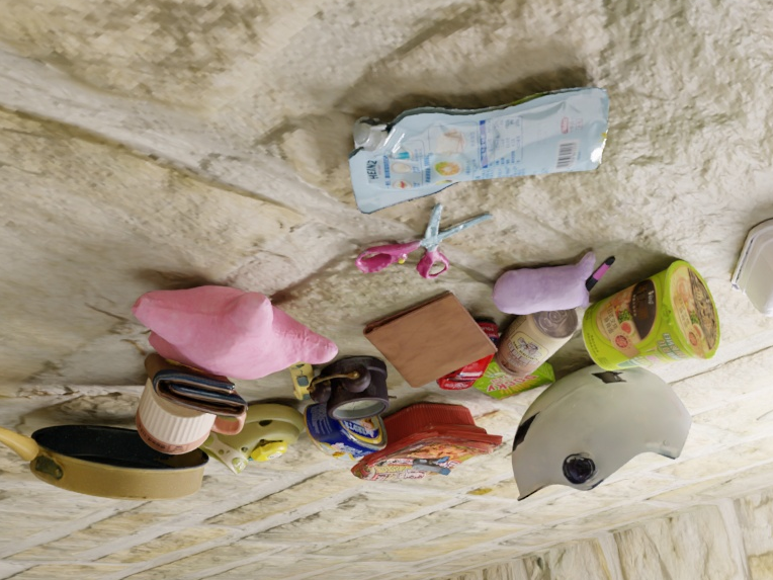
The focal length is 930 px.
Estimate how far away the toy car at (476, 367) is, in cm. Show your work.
Endpoints: (493, 320), (451, 390)
Actual size ≈ 9.6 cm
Size in pixels = √((493 - 451)² + (390 - 320)²) = 82 px
Distance from the camera = focal length · actual size / size in pixels = 930 · 9.6 / 82 = 108.9 cm
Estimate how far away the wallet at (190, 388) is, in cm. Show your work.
Endpoints: (150, 374), (246, 409)
Actual size ≈ 9.9 cm
Size in pixels = √((246 - 150)² + (409 - 374)²) = 102 px
Distance from the camera = focal length · actual size / size in pixels = 930 · 9.9 / 102 = 90.3 cm
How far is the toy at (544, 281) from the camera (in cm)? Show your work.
Endpoints: (492, 294), (594, 270)
Actual size ≈ 10.8 cm
Size in pixels = √((594 - 492)² + (294 - 270)²) = 105 px
Distance from the camera = focal length · actual size / size in pixels = 930 · 10.8 / 105 = 95.7 cm
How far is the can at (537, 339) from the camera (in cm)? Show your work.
Endpoints: (504, 372), (575, 308)
Actual size ≈ 10.8 cm
Size in pixels = √((575 - 504)² + (372 - 308)²) = 96 px
Distance from the camera = focal length · actual size / size in pixels = 930 · 10.8 / 96 = 104.6 cm
